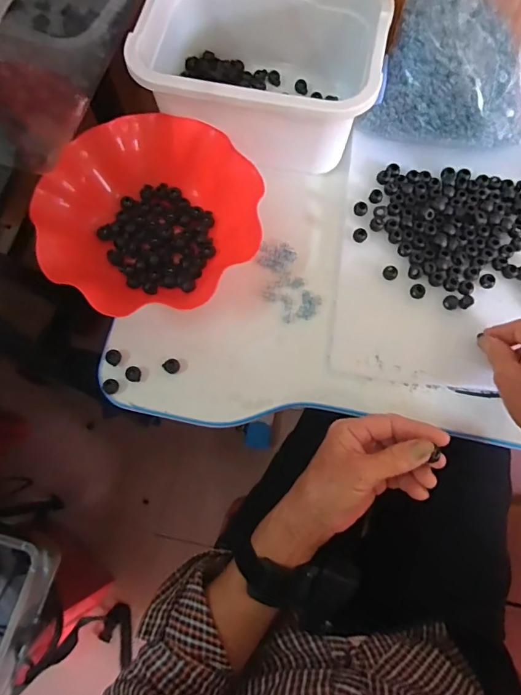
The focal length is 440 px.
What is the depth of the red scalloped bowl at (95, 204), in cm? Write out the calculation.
Edge pixels: (28, 216), (258, 216)
Physical span ≈ 24.6 cm
Span in pixels = 258 - 28 = 230 px
Distance from the camera = focal length × physical span / span in pixels = 440 × 24.6 / 230 = 47.1 cm
